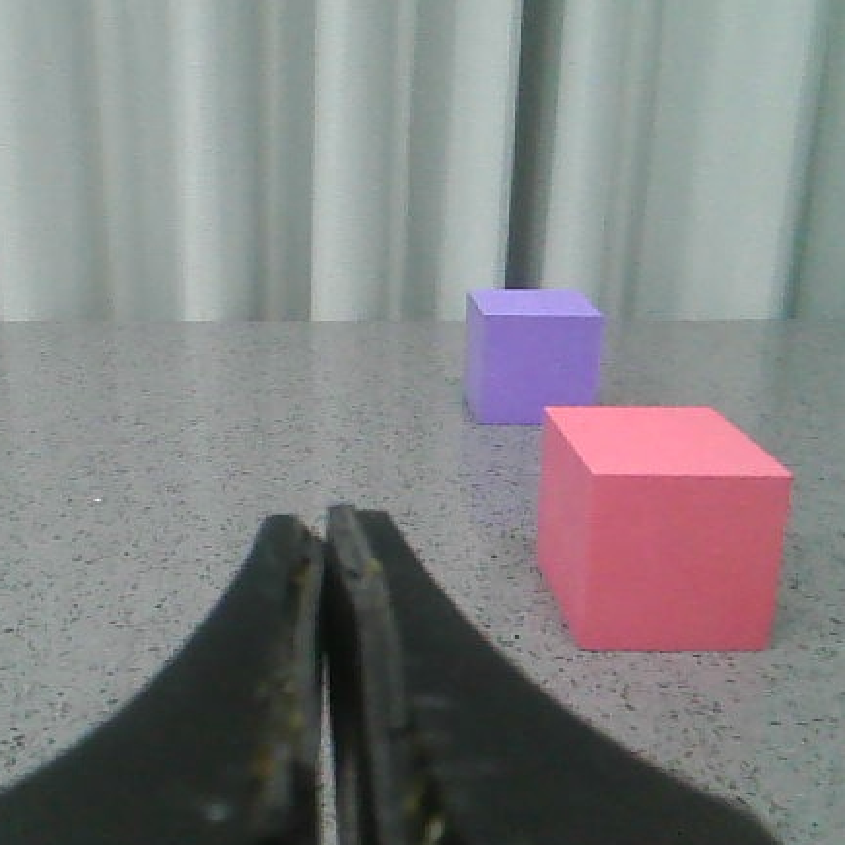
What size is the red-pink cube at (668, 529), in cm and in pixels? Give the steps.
Physical size ≈ 8.1 cm
Edge pixels: (538, 527), (783, 531)
Size in the image = √((783 − 538)² + (531 − 527)²) = 245 px
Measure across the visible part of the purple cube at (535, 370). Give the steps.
Physical size ≈ 7.3 cm
Edge pixels: (535, 290), (535, 424)
Size in the image = 424 − 290 = 134 px
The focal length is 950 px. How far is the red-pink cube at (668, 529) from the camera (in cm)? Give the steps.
Depth = focal length × physical size ÷ size in the image = 950 × 8.1 ÷ 245 = 31.4 cm
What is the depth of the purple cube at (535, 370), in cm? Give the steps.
Depth = focal length × physical size ÷ size in the image = 950 × 7.3 ÷ 134 = 51.8 cm
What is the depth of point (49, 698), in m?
0.28
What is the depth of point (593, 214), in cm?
70.8
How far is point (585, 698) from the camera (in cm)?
27.8
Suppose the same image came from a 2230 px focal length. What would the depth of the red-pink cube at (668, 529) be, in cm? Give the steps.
Depth = focal length × physical size ÷ size in the image = 2230 × 8.1 ÷ 245 = 73.7 cm
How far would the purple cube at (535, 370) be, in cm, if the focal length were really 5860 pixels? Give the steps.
Depth = focal length × physical size ÷ size in the image = 5860 × 7.3 ÷ 134 = 319.2 cm
